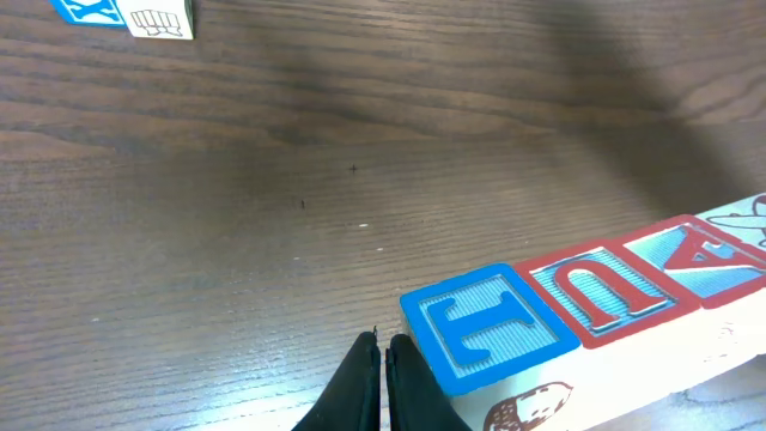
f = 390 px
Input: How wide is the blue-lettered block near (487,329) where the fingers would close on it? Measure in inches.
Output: 1.2 inches
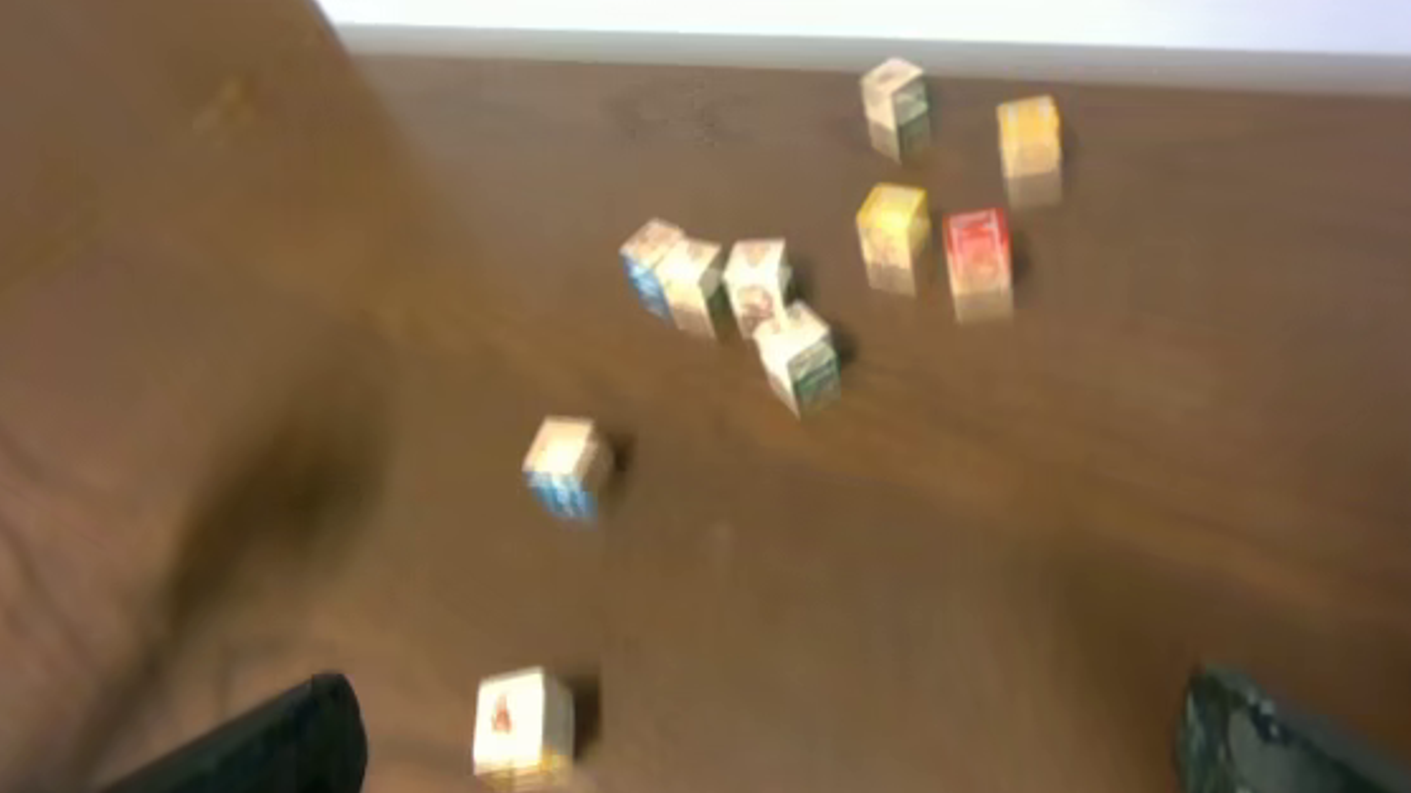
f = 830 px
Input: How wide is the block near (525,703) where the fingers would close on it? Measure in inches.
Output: 1.5 inches
